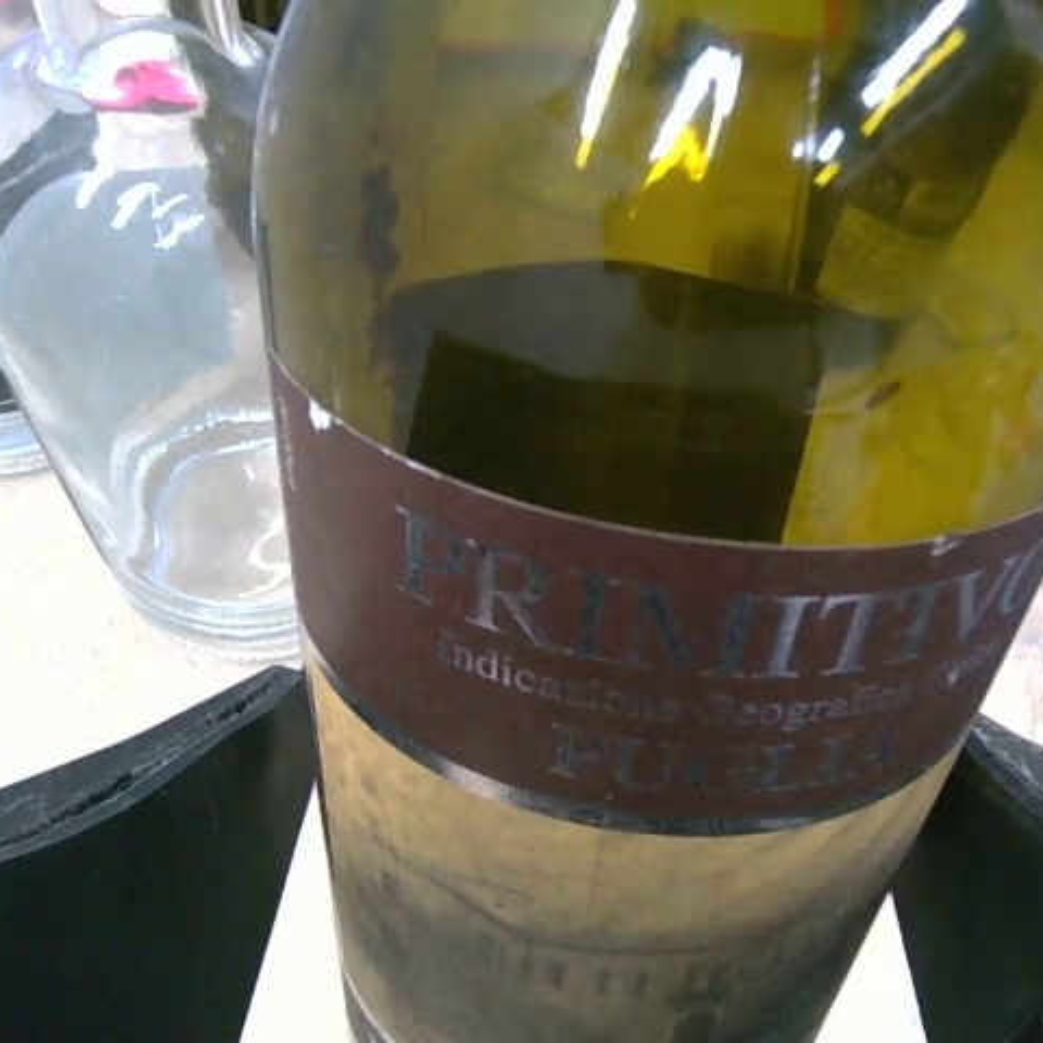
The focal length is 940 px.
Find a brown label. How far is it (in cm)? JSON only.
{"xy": [650, 683], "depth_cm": 6.6}
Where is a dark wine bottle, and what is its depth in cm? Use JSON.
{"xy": [713, 255], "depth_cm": 5.5}
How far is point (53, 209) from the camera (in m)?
0.166
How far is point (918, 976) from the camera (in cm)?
12.0
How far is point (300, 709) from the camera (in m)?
0.138
